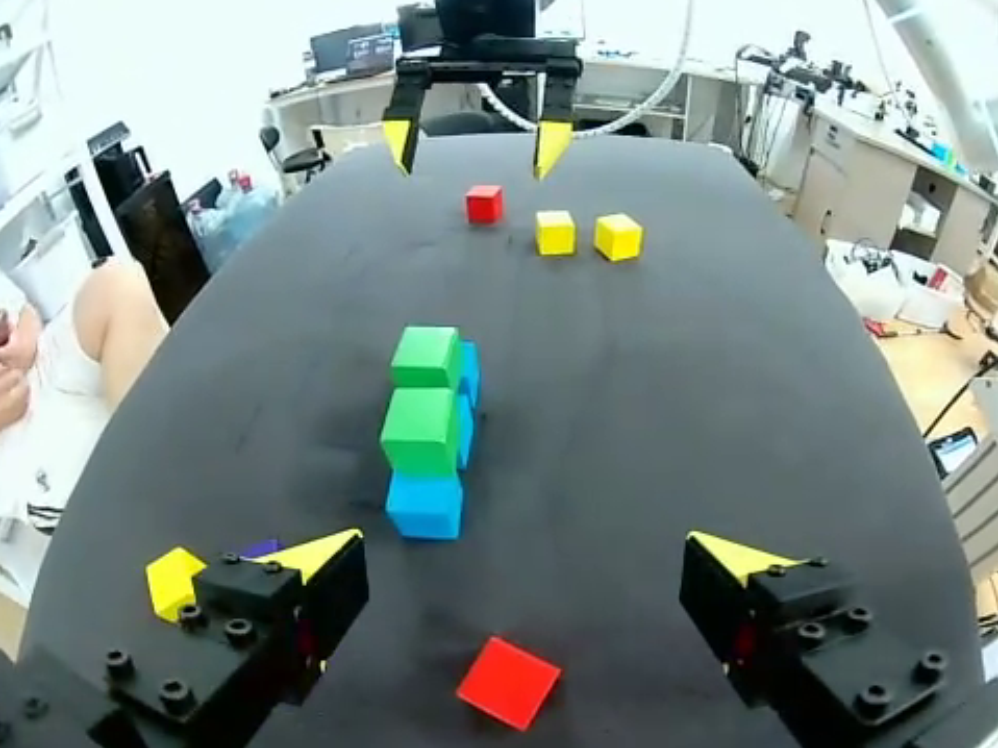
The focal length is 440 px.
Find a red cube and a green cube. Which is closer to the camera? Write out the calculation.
Red cube: pixel (486, 207), depth ≈ 42.3 cm
Green cube: pixel (421, 430), depth ≈ 18.6 cm
Depths: 18.6 < 42.3
Answer: green cube
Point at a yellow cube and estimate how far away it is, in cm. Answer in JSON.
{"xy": [615, 232], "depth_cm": 35.8}
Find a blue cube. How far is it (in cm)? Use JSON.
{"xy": [426, 505], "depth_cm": 19.3}
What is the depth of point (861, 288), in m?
1.406
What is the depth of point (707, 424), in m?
0.255
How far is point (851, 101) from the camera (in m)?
1.414
